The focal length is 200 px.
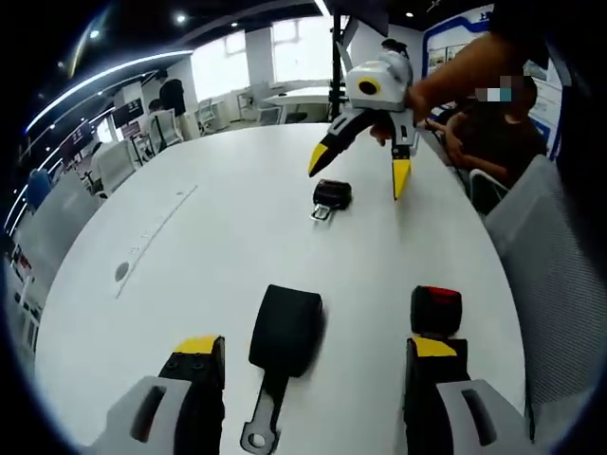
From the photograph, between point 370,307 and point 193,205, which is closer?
point 370,307

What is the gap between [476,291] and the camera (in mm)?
179

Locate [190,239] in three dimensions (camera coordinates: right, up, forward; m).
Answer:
(-0.188, 0.006, 0.266)

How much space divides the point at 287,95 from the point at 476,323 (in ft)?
7.48

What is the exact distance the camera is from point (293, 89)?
126.71 inches

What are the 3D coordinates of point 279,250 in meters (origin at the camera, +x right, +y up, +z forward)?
(-0.041, -0.009, 0.241)

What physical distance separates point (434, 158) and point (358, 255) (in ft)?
1.31

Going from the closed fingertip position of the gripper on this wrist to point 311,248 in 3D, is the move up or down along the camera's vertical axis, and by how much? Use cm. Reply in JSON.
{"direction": "up", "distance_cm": 5.2}

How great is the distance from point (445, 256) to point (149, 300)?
394 millimetres

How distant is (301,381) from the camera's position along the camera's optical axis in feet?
0.46

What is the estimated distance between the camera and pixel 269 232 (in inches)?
10.34

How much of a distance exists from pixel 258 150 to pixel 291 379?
51.2cm

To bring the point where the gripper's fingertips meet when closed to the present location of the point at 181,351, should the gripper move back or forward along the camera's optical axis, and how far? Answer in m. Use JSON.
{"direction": "back", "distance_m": 0.043}

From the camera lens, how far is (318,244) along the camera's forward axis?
0.24 m

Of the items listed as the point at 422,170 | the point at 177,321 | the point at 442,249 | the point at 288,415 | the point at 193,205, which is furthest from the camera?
the point at 422,170

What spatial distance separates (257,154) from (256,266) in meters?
0.35

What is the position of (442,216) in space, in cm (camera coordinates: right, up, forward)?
(20.4, 4.2, 26.7)

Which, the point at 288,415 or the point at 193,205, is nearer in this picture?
the point at 288,415

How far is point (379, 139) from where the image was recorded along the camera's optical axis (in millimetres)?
293

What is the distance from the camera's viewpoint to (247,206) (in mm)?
307

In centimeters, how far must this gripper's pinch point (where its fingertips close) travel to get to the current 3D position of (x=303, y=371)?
5.6

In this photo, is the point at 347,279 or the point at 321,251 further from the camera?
the point at 321,251

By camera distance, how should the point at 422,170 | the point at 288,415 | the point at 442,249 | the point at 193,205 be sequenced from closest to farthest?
the point at 288,415 < the point at 442,249 < the point at 193,205 < the point at 422,170

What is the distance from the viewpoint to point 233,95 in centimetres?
344.9

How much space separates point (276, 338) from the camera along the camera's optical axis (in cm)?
14.3

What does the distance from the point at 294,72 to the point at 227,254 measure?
4.49 meters

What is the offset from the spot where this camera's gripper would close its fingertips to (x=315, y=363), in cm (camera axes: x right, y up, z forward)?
(-0.1, -4.6, 3.6)
